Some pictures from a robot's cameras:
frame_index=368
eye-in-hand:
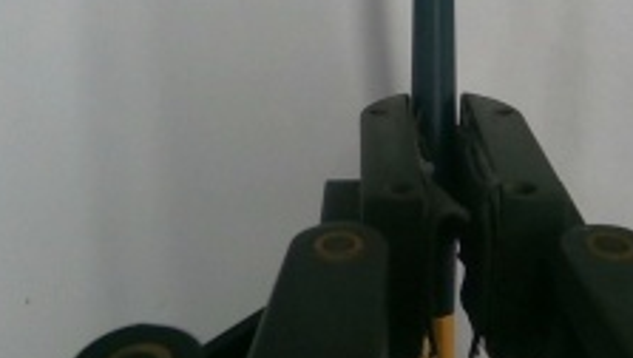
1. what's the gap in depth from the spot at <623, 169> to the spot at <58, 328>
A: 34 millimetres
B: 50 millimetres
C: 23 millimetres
C
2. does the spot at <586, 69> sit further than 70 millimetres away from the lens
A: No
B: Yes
B
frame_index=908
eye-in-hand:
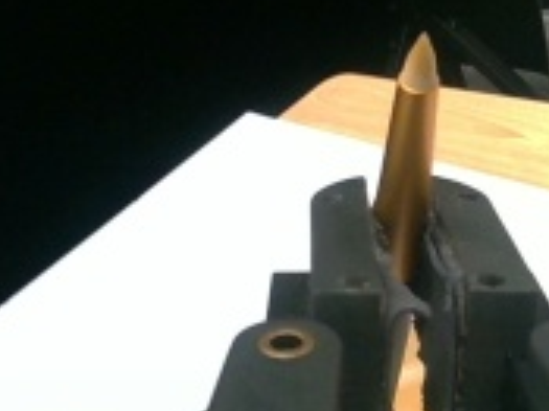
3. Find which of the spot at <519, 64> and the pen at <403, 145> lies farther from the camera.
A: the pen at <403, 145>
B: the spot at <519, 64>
B
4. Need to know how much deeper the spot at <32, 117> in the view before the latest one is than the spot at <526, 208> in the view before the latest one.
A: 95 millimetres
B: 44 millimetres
A
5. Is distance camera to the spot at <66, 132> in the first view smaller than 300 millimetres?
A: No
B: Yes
B
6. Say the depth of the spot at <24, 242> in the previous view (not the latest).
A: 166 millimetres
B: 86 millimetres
A
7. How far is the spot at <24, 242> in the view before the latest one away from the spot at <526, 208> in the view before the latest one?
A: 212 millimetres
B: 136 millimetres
B
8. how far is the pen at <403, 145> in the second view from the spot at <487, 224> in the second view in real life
16 millimetres
